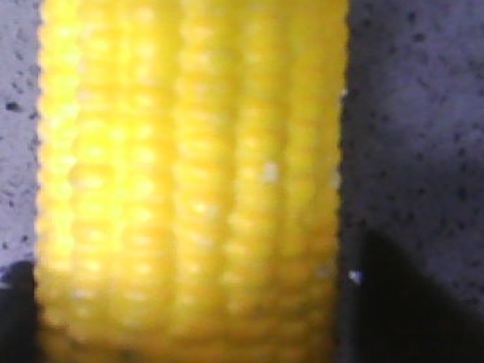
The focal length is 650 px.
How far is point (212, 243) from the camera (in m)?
0.089
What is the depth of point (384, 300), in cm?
10.1
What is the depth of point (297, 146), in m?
0.093
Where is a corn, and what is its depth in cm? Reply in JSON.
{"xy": [193, 36], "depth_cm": 8.8}
